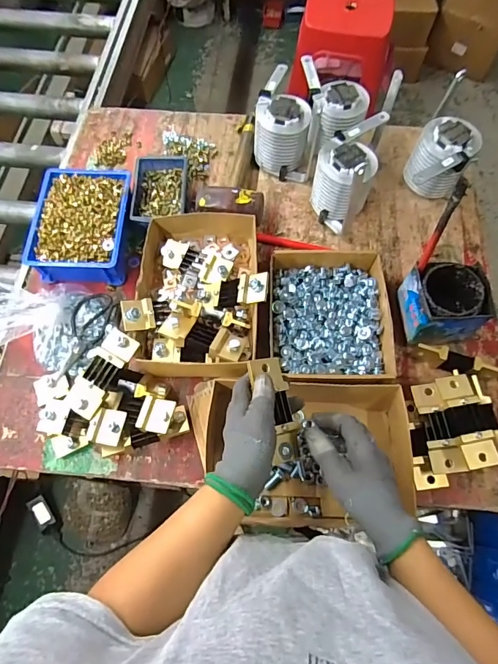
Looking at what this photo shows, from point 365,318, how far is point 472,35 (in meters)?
1.94

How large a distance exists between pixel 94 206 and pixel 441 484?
2.239 ft

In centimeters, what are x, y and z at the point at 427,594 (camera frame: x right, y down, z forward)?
(16.2, 23.9, 37.3)

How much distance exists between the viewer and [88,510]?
1.17m

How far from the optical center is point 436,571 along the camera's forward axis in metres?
0.38

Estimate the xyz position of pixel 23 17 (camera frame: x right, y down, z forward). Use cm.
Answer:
(-58.4, -81.4, 105.9)

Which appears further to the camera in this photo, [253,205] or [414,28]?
[414,28]

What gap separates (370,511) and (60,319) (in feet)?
1.69

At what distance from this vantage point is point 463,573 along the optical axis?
46.72 inches

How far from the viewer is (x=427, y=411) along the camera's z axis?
58.6 cm

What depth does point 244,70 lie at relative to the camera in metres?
2.10

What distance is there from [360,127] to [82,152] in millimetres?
538

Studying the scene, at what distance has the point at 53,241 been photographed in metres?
0.66

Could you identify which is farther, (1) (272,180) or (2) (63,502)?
(2) (63,502)

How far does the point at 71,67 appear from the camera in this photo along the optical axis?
3.248ft

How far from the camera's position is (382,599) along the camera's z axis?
0.28 meters

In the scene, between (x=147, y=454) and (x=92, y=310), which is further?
(x=92, y=310)

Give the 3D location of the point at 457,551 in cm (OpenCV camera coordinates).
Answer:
(61.8, 65.2, 121.8)

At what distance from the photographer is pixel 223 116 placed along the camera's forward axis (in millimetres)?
860

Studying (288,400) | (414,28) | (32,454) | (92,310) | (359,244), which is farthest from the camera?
(414,28)

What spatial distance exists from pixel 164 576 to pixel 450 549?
3.867 ft

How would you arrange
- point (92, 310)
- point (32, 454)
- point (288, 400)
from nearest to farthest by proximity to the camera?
point (288, 400), point (32, 454), point (92, 310)

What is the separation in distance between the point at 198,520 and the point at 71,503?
98.8 centimetres
